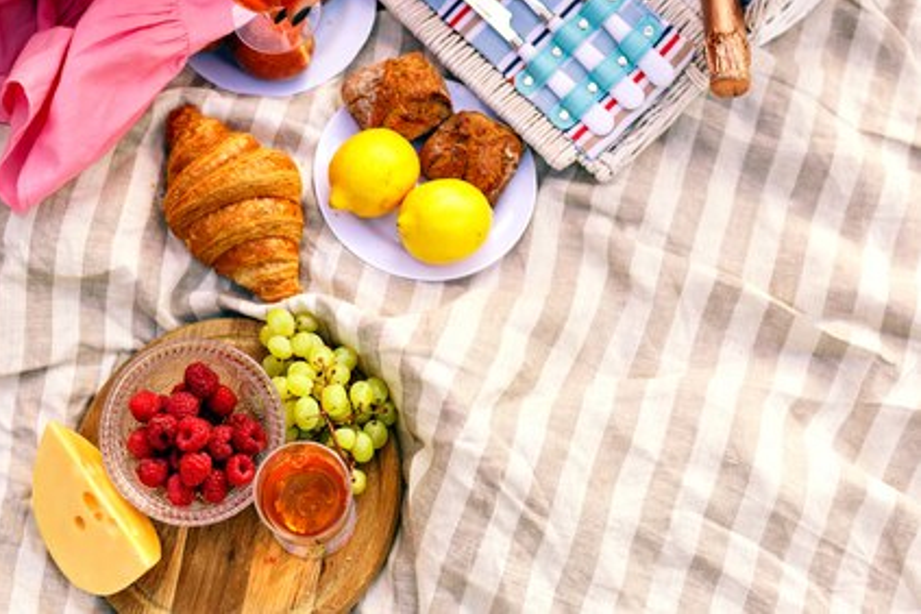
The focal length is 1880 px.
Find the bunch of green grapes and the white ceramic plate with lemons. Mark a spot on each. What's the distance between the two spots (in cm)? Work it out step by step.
Bunch of green grapes: at (325, 390), depth ≈ 127.9 cm
White ceramic plate with lemons: at (384, 227), depth ≈ 135.5 cm
Gap across the image ≈ 11.8 cm
Depth gap = 135.5 - 127.9 = 7.6 cm
Distance = sqrt(gap across the image^2 + depth gap^2) = sqrt(11.8^2 + 7.6^2) = 14.0 cm
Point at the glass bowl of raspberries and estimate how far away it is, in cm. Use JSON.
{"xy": [190, 430], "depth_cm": 125.4}
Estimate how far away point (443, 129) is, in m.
1.351
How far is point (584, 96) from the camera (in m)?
1.343
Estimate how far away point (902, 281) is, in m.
1.295
